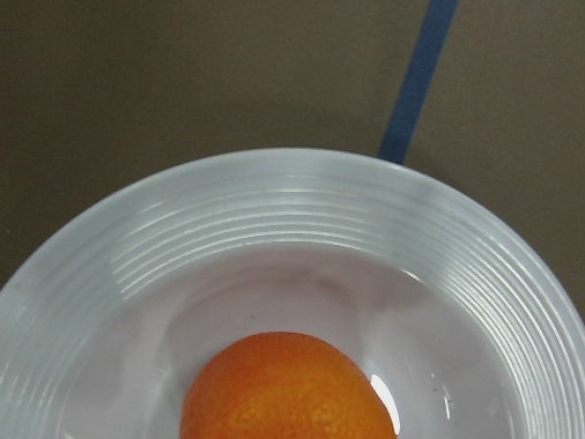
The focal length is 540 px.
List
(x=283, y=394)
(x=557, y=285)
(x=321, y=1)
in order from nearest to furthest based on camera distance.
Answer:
(x=283, y=394) → (x=557, y=285) → (x=321, y=1)

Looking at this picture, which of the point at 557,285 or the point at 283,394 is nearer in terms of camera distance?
the point at 283,394

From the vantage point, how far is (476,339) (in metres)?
0.178

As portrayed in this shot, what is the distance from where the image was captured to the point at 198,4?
0.187 m

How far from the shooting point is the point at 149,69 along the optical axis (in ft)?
0.611

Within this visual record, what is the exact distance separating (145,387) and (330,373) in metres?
0.070

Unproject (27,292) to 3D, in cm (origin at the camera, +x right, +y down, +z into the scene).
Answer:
(-7.7, 2.1, 15.3)

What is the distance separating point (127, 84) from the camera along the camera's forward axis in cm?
18.6

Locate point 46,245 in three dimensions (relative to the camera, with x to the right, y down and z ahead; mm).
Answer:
(-71, 7, 152)

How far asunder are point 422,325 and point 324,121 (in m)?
0.079

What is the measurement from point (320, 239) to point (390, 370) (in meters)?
0.060

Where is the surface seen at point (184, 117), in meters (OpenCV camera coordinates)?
(-0.038, -0.036, 0.189)

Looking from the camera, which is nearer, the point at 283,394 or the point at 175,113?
the point at 283,394

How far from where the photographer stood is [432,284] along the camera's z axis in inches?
6.84

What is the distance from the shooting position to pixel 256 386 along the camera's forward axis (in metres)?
0.150

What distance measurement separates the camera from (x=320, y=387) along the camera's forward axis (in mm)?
149

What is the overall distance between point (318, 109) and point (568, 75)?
0.094m

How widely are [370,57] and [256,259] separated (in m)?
0.085

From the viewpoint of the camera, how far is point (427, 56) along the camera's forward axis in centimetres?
19.7

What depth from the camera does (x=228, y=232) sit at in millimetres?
162

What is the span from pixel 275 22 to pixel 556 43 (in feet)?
0.339

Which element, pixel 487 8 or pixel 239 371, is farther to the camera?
pixel 487 8

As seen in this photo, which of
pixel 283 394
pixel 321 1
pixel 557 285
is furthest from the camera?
pixel 321 1
